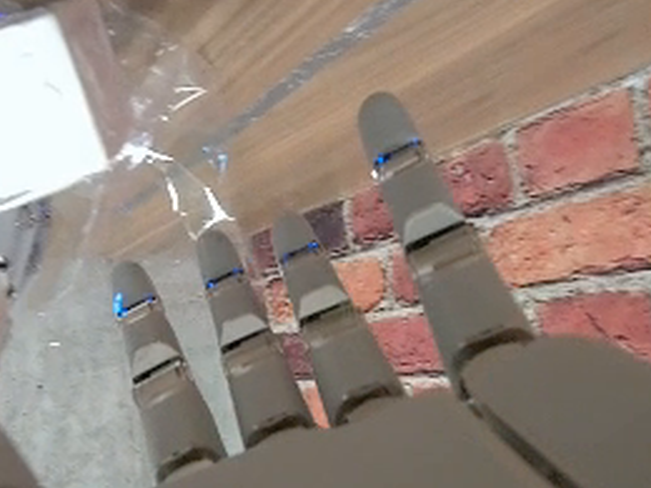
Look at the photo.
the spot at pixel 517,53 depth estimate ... 385 mm
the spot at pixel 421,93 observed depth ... 414 mm
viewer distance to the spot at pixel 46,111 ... 186 mm
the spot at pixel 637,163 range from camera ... 470 mm
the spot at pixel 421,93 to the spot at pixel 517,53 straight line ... 60 mm
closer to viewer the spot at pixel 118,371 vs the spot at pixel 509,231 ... the spot at pixel 509,231
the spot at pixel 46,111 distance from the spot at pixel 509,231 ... 438 mm
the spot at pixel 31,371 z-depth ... 636 mm
